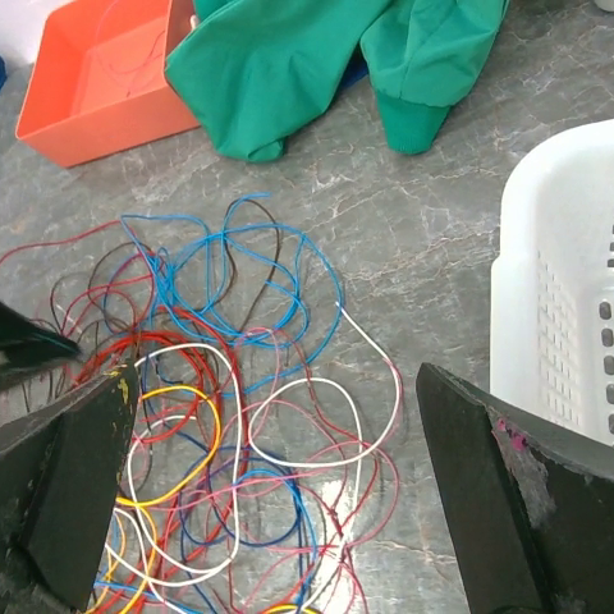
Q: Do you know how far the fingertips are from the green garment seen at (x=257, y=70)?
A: 32.3 centimetres
